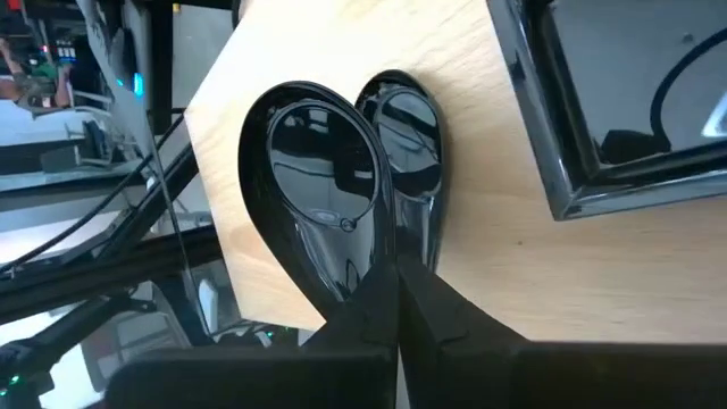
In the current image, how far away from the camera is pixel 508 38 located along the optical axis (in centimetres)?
10.0

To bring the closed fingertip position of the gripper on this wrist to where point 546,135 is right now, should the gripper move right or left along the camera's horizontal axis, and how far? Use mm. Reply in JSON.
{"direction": "right", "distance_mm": 37}

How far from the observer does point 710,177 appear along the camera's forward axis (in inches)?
3.02

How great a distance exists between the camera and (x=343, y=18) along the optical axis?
0.156m

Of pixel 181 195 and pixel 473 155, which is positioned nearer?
pixel 473 155

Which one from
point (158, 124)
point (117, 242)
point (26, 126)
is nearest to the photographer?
point (117, 242)

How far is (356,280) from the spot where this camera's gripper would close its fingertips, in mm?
19

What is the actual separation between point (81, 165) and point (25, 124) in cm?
60.5

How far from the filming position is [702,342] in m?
0.091

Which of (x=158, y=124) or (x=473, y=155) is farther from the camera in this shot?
(x=158, y=124)

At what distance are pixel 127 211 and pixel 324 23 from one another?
30.4 centimetres

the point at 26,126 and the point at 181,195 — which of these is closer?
the point at 181,195

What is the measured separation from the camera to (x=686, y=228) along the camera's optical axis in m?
0.088

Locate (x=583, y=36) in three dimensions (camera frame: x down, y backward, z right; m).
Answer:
(-0.042, -0.089, 0.054)

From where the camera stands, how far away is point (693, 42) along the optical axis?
76mm

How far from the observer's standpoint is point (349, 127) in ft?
0.388

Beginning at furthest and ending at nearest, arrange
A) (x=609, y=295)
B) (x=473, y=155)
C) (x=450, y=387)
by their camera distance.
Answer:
(x=473, y=155), (x=609, y=295), (x=450, y=387)

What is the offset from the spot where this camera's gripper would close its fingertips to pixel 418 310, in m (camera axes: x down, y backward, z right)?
(0.003, 0.033, 0.001)

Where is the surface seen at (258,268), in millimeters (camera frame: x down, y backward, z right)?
(47, -281, -78)

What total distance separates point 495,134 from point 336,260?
0.067 metres

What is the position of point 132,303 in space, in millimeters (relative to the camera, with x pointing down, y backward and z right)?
(178, -676, -423)

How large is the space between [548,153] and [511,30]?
3.5cm

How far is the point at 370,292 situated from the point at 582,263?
0.070 metres

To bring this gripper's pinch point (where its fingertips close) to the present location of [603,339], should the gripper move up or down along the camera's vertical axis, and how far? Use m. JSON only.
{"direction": "down", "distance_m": 0.021}

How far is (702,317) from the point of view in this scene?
90mm

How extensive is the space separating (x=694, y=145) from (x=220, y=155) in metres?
0.278

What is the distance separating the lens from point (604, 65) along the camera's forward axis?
3.44 inches
